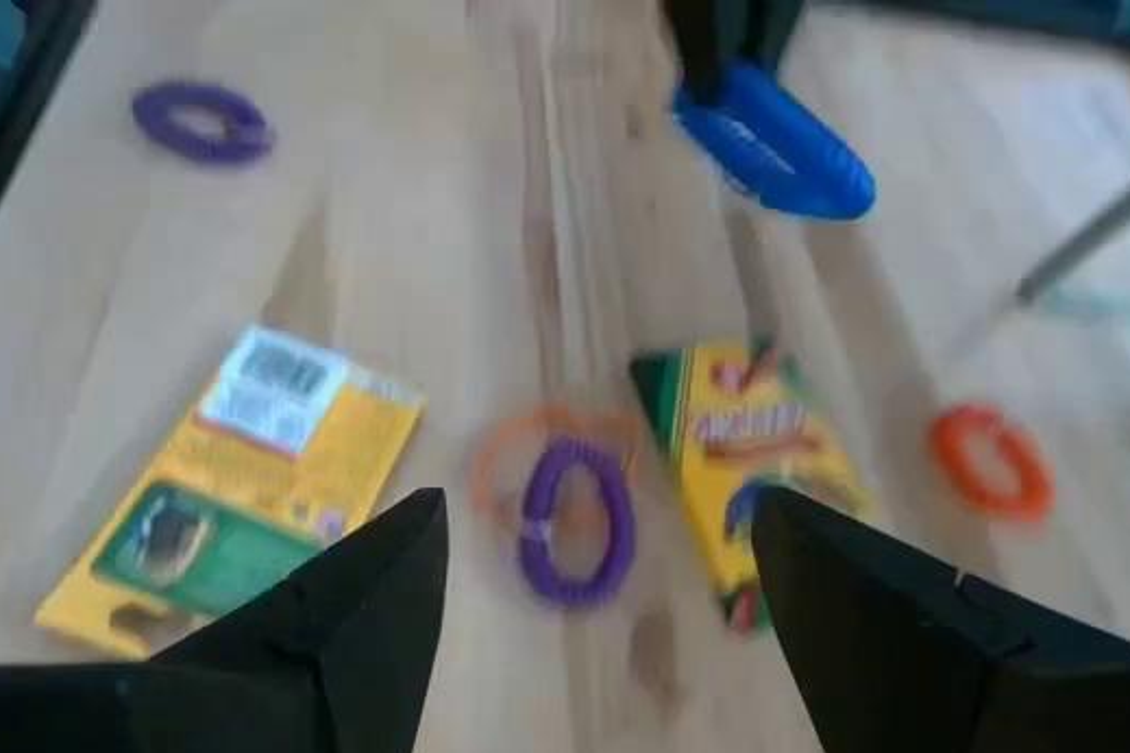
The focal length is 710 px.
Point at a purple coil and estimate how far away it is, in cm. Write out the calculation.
Position in the image: (565, 590)
Opposite edges: (575, 440), (575, 606)
Span in the image = 606 - 440 = 166 px
Real span: about 5.6 cm
Distance from the camera = focal length * real span / span in the image = 710 * 5.6 / 166 = 24.0 cm
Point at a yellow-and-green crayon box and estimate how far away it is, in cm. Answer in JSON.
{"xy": [743, 434], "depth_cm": 27.8}
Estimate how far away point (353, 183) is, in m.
0.319
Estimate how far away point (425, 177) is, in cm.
33.1
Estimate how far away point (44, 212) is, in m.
0.278
